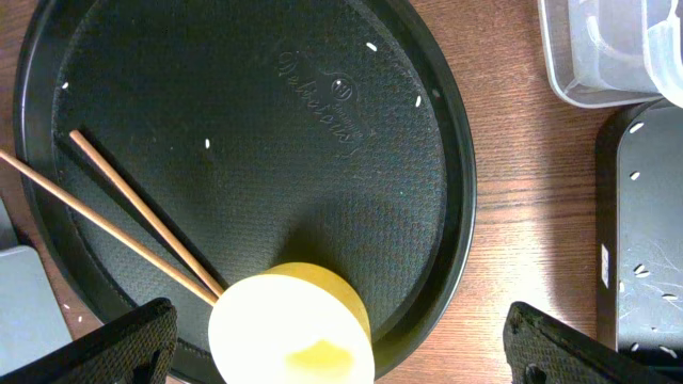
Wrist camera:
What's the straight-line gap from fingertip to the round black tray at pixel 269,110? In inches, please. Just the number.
7.1
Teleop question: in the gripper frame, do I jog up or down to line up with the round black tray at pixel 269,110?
up
